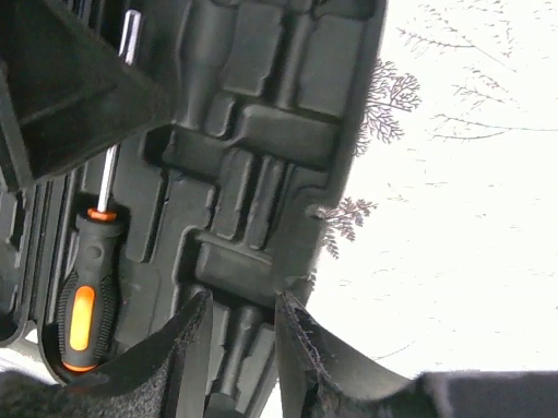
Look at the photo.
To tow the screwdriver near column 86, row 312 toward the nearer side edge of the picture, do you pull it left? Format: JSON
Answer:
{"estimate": "yes"}
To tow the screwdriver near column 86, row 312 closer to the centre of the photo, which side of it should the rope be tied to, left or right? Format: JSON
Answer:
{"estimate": "right"}
